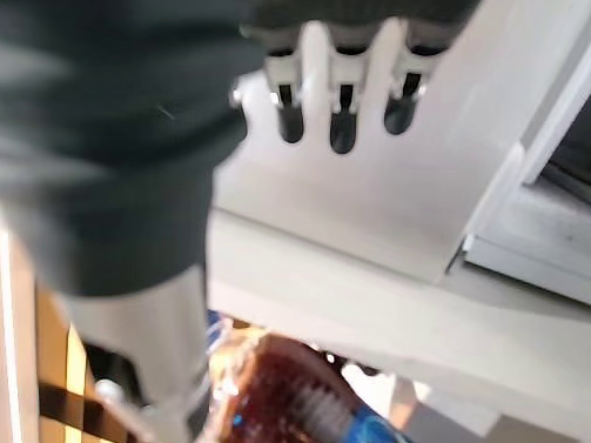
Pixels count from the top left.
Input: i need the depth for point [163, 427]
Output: 8.5cm.
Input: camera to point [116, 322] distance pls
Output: 6.6cm.
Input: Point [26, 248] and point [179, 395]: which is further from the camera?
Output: Point [179, 395].
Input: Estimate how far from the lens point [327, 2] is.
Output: 7.0cm.
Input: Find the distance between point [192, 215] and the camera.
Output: 6.3cm.
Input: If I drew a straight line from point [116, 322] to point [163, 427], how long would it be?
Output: 3.5cm.
